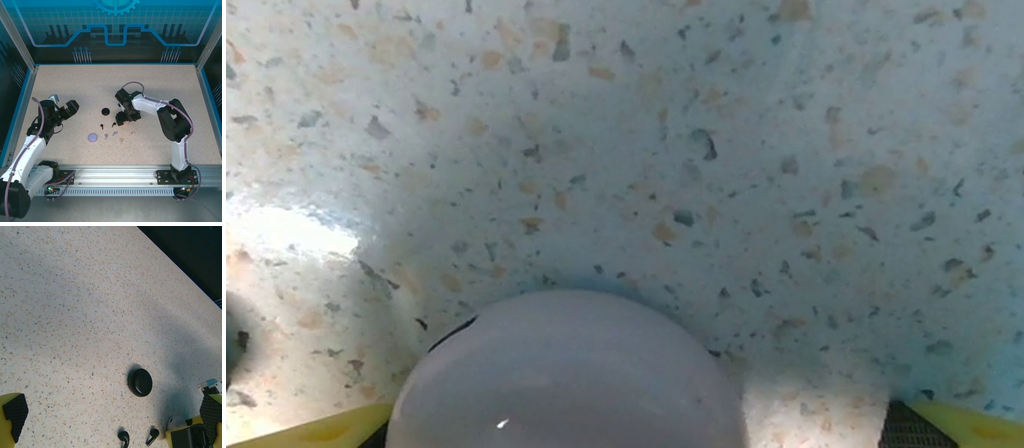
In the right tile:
distance left right from fingers to the closed pale pink charging case at pixel <567, 433>?
Answer:
Left: 1.0 cm.
